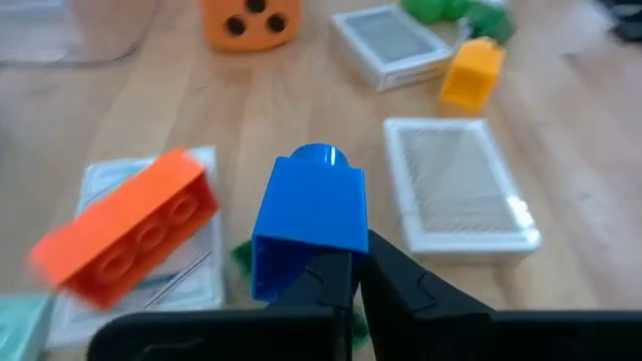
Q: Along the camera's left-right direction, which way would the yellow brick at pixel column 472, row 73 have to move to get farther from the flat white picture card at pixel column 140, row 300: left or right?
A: right
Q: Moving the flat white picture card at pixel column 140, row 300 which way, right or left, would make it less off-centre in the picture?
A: right
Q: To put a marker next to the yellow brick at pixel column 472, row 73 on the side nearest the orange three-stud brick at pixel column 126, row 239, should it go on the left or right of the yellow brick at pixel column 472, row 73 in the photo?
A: left
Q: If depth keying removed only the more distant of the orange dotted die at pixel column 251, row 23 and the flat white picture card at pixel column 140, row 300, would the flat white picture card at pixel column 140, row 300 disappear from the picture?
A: no
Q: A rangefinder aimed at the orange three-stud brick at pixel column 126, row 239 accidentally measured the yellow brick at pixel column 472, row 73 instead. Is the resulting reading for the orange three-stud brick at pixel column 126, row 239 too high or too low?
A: too high
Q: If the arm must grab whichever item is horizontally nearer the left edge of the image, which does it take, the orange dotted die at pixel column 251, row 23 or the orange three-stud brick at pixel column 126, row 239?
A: the orange three-stud brick
